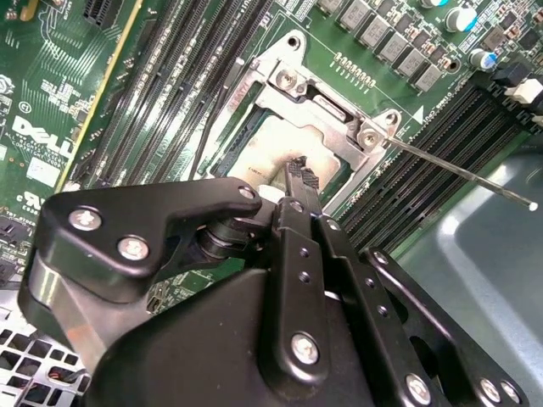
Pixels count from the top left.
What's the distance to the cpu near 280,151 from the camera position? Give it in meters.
0.152 m
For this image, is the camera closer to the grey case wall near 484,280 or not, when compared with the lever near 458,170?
no
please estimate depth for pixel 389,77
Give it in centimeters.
14.4 cm
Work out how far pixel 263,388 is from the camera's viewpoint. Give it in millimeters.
61 mm
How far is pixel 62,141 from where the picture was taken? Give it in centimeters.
15.4 cm
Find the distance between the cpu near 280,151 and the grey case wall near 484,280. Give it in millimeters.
109 mm
